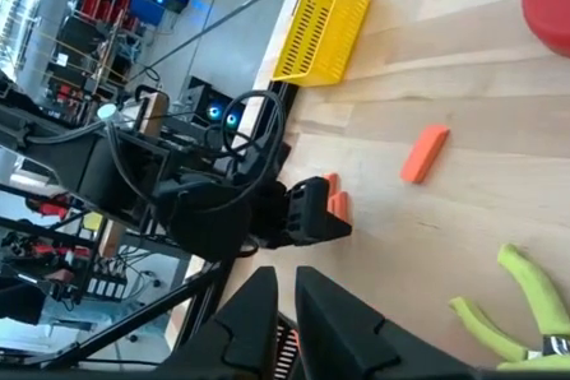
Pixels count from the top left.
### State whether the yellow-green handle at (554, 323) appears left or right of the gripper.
right

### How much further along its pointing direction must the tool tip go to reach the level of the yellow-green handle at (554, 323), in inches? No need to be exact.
5

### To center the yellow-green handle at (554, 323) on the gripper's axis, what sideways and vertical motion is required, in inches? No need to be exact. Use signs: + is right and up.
[7, -4]

